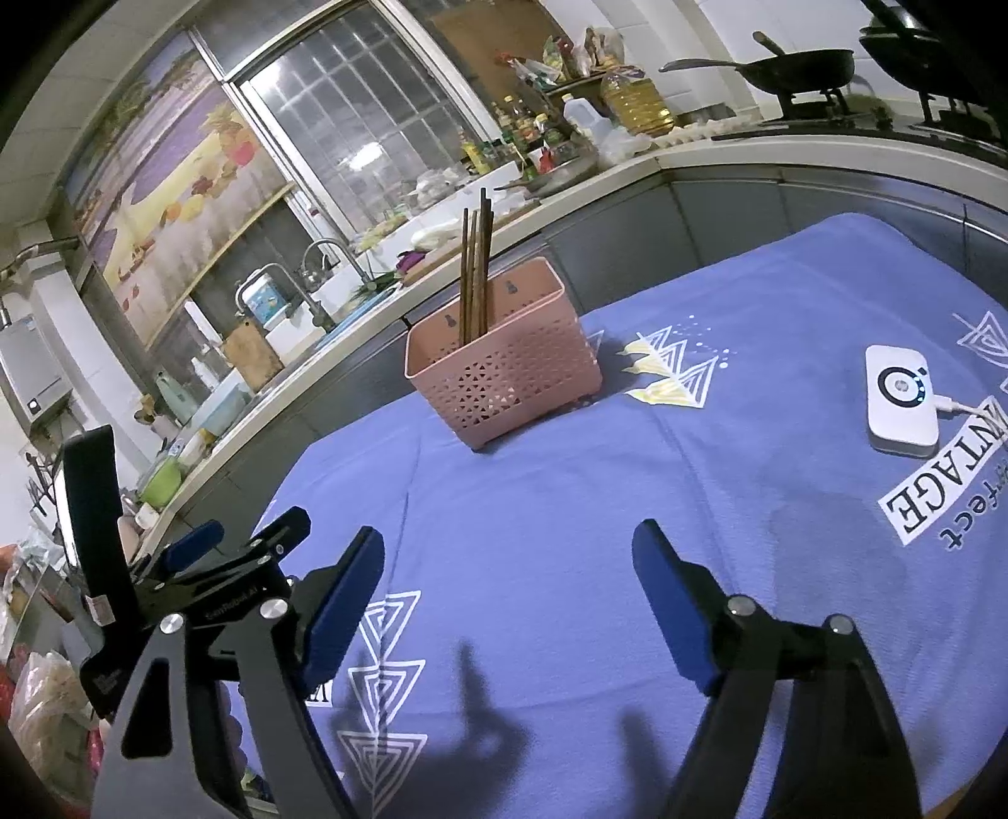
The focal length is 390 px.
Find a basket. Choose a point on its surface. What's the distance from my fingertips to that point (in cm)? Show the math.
Where the fingertips would meet: pixel (511, 537), depth ≈ 12.9 cm
Basket: pixel (533, 362), depth ≈ 33.5 cm
Forward = object depth - fingertip depth = 33.5 - 12.9 = 20.6 cm
Right of the fingertips ≈ 2.2 cm
Down from the fingertips ≈ -9.6 cm
Total distance = √(forward² + right² + down²) = √(20.6² + 2.2² + (-9.6)²) = 22.8 cm
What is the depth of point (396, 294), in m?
0.844
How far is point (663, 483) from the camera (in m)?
0.249
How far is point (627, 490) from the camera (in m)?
0.262
